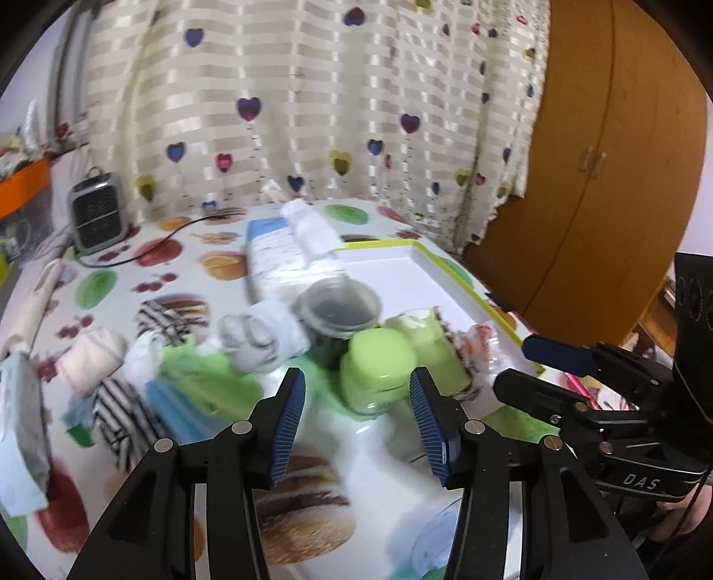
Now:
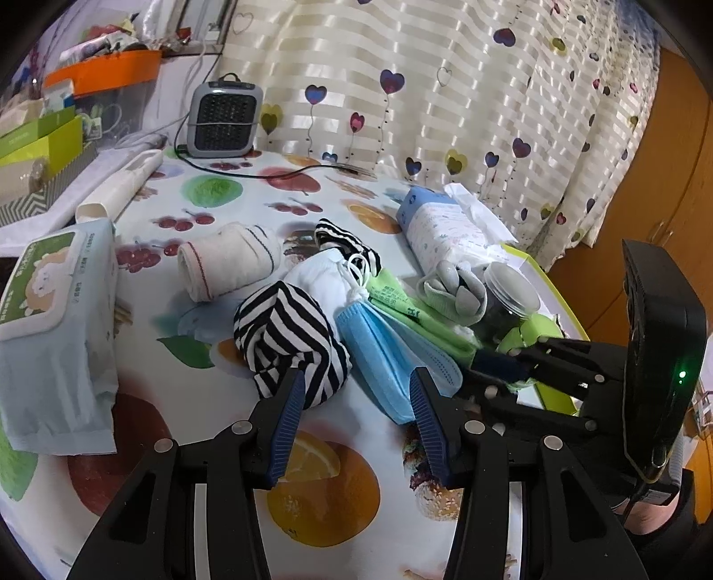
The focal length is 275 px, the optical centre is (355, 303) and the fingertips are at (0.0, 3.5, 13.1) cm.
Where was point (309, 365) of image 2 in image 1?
[125, 438]
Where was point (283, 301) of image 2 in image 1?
[103, 395]
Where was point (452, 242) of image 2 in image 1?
[263, 279]
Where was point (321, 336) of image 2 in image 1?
[125, 415]
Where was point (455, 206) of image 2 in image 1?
[283, 229]
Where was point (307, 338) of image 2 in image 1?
[118, 419]
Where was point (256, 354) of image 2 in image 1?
[105, 434]
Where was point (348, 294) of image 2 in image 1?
[153, 370]
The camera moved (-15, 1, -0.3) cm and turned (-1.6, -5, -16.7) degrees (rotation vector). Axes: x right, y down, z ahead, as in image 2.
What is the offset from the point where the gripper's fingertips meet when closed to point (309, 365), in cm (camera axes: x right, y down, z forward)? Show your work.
Same point in image 1: (125, 438)
Lens distortion: too large to triangulate
Depth ≈ 14.5 cm
Right of the camera ≈ -2.5 cm
Down from the camera ≈ 3.4 cm
From the fingertips = (right, down, depth) - fingertips = (-2.5, 3.4, 14.5) - (0.0, 3.5, 13.1) = (-2.5, -0.1, 1.4) cm
Between the fingers? maybe
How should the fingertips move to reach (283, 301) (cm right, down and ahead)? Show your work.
Same point in image 1: (103, 395)
Lens distortion: too large to triangulate
Depth ≈ 15.4 cm
Right of the camera ≈ -4.2 cm
Down from the camera ≈ -0.1 cm
From the fingertips = (right, down, depth) - fingertips = (-4.2, -0.1, 15.4) - (0.0, 3.5, 13.1) = (-4.2, -3.6, 2.3) cm
Between the fingers? no
